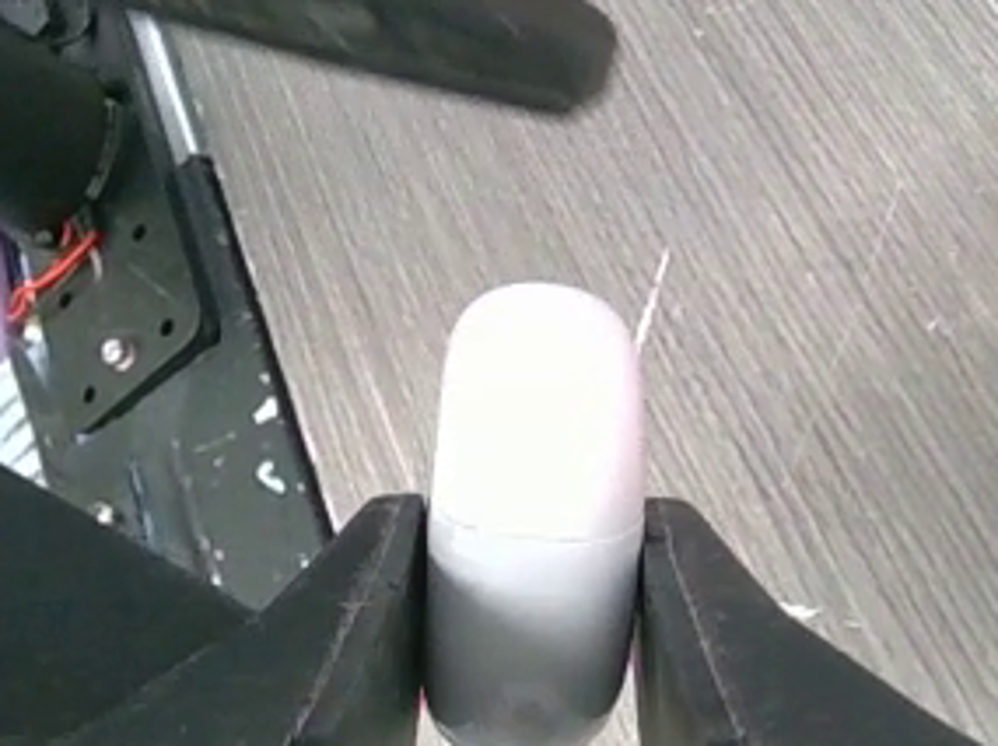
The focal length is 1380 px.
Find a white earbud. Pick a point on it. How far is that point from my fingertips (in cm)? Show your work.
Where the fingertips would meet: at (528, 524), depth ~ 14.9 cm
White earbud: at (541, 422), depth ~ 12.5 cm
Forward = object depth - fingertip depth = 12.5 - 14.9 = -2.4 cm
Right of the fingertips ~ 0.1 cm
Down from the fingertips ~ -1.2 cm
Straight-line distance = sqrt(forward**2 + right**2 + down**2) = sqrt((-2.4)**2 + 0.1**2 + (-1.2)**2) = 2.7 cm
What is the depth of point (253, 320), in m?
0.432
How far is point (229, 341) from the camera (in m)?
0.433
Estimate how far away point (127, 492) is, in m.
0.442
